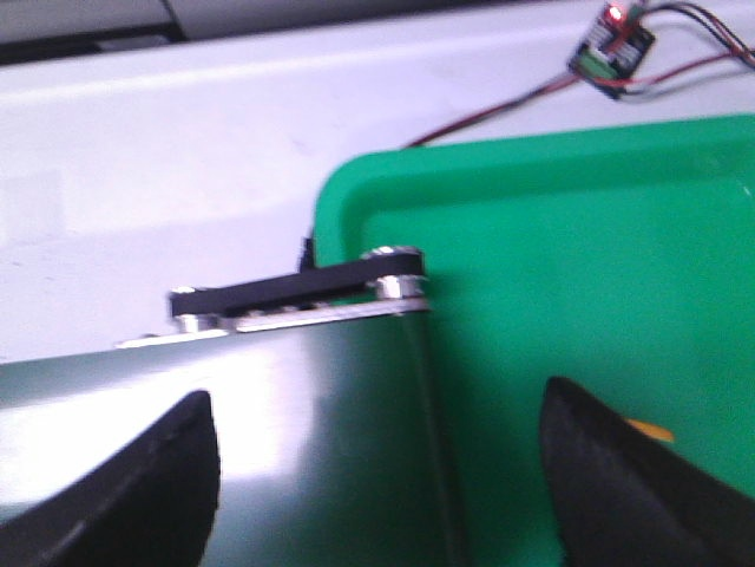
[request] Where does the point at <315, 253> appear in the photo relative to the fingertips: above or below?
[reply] above
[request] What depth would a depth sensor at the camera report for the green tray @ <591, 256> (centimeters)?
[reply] 30.6
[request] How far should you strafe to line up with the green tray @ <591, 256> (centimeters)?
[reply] right by 11.3
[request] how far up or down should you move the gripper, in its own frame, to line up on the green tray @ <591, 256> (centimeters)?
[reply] down by 3.0
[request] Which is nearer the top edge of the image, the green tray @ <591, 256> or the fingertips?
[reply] the green tray @ <591, 256>
